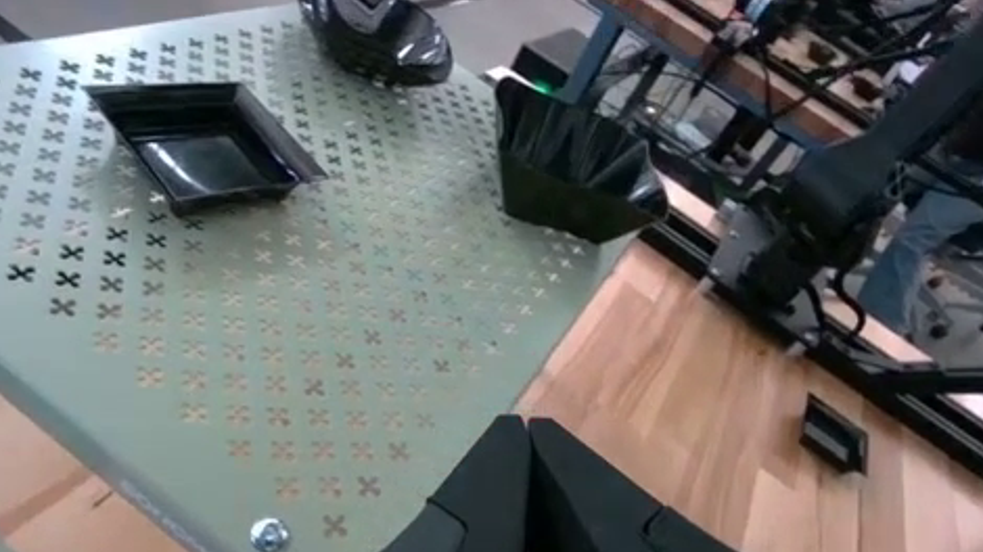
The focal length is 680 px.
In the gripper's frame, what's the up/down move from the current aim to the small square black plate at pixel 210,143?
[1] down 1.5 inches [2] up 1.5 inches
[2]
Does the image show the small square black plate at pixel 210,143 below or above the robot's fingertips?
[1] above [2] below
[1]
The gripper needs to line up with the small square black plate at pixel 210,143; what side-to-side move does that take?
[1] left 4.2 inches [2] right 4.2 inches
[1]
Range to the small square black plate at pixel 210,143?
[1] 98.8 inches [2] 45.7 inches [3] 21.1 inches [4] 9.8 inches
[4]
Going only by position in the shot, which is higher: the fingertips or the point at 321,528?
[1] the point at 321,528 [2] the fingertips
[2]
